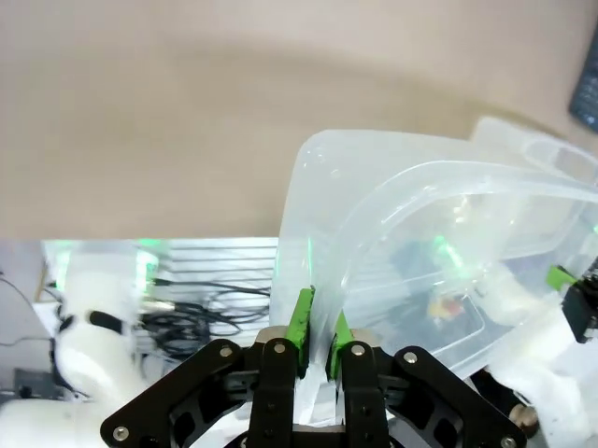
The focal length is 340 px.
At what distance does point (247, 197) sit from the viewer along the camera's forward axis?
389 millimetres

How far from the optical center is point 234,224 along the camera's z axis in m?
0.409

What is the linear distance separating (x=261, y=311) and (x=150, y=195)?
0.467m

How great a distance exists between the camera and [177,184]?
0.351 metres

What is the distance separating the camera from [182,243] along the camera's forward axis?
1.878 ft

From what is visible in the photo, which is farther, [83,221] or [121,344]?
[121,344]

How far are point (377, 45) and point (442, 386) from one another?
12.98 inches

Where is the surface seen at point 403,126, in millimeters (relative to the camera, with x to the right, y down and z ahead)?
(127, -125, 387)

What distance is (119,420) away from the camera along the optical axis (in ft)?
0.240

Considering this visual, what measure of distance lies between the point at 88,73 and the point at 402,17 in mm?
317

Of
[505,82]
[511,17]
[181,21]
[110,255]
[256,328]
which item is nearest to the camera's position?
[181,21]

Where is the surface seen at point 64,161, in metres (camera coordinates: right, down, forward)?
(-0.245, -0.070, 0.290)

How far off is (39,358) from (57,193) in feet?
4.873

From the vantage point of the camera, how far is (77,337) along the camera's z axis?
351 mm

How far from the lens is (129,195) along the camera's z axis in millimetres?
340

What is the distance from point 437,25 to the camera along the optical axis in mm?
310

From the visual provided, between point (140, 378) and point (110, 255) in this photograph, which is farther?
point (110, 255)

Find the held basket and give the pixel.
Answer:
(421, 244)
